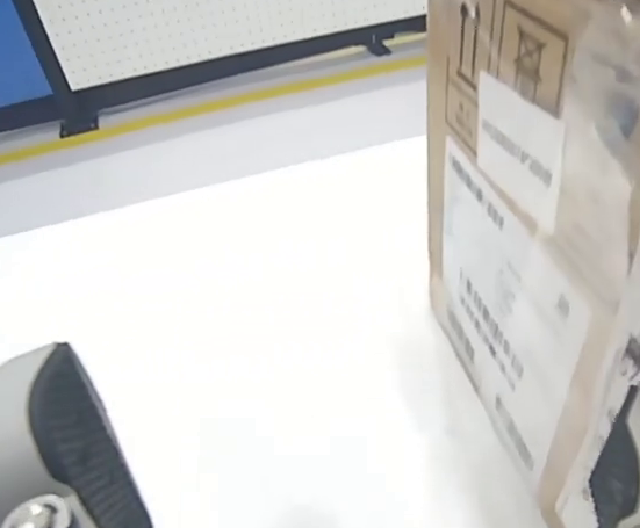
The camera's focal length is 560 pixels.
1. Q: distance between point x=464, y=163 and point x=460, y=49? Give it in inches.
about 1.4 inches
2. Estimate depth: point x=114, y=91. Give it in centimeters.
about 215.3 centimeters
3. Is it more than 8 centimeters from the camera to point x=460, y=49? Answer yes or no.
yes
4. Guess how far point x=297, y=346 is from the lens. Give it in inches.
about 10.8 inches
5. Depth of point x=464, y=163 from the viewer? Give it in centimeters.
about 19.9 centimeters
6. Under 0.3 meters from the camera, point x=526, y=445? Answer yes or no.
yes
